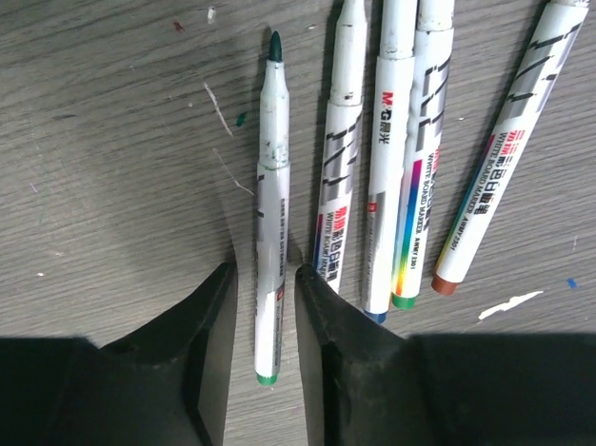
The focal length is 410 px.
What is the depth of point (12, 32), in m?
0.102
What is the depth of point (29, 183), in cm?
12.4
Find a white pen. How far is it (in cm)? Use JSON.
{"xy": [561, 18], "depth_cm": 10.8}
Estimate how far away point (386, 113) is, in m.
0.116
